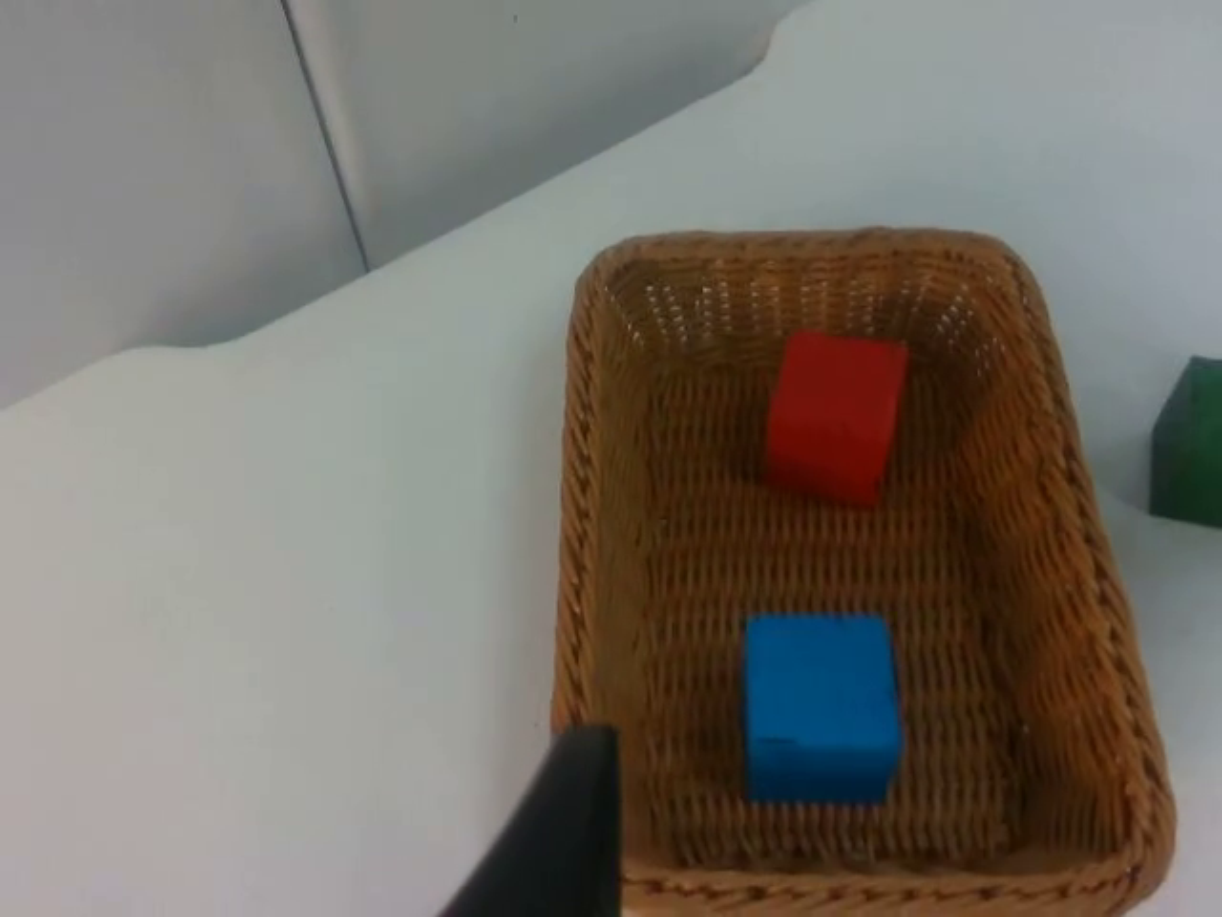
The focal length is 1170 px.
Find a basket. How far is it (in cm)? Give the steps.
Pixel: (1028, 803)
Edge pixels: (562, 572), (1116, 572)
Span in pixels = 1116 − 562 = 554 px
True span ≈ 19.4 cm
Depth = focal length × true span ÷ span in pixels = 1170 × 19.4 ÷ 554 = 41.0 cm
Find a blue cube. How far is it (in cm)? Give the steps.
Pixel: (825, 734)
Edge pixels: (823, 618), (823, 803)
Span in pixels = 803 − 618 = 185 px
True span ≈ 6.6 cm
Depth = focal length × true span ÷ span in pixels = 1170 × 6.6 ÷ 185 = 41.7 cm
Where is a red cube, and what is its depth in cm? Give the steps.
Pixel: (833, 409)
Edge pixels: (818, 495), (847, 339)
Span in pixels = √((847 − 818)² + (495 − 339)²) = 159 px
True span ≈ 6.5 cm
Depth = focal length × true span ÷ span in pixels = 1170 × 6.5 ÷ 159 = 47.8 cm
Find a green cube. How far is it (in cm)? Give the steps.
Pixel: (1186, 449)
Edge pixels: (1185, 369), (1185, 520)
Span in pixels = 520 − 369 = 151 px
True span ≈ 6.2 cm
Depth = focal length × true span ÷ span in pixels = 1170 × 6.2 ÷ 151 = 48.0 cm
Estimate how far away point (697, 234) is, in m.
0.512
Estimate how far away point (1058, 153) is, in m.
0.630
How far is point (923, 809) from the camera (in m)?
0.421
